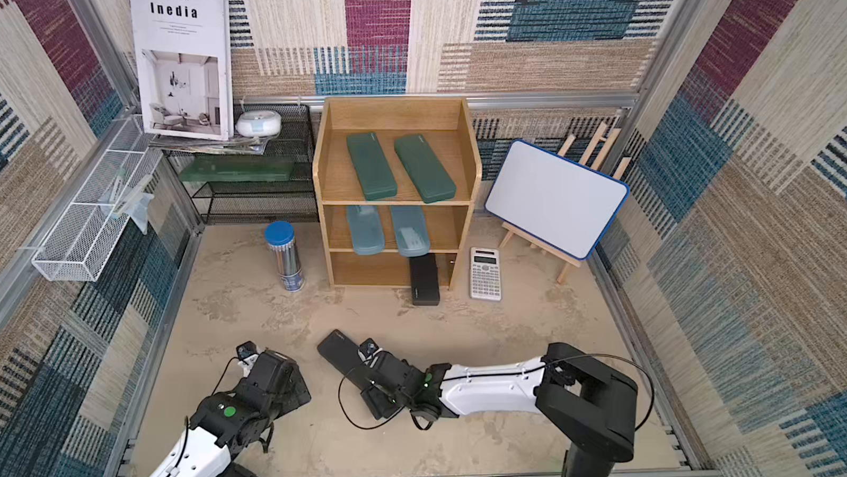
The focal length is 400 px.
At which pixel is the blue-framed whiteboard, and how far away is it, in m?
(572, 207), 0.934 m
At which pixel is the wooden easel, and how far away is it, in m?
(565, 261), 1.032 m
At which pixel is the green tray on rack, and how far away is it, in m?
(201, 168), 1.008 m
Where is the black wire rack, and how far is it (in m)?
(218, 202), 1.202 m
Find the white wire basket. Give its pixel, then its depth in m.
(78, 241), 0.722 m
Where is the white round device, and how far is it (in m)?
(255, 123), 0.887 m
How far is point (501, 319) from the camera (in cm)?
100.5
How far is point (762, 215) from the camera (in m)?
0.680
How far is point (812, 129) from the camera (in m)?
0.601
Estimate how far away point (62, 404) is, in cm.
73.6
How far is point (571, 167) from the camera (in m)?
0.948
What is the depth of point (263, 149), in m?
0.840
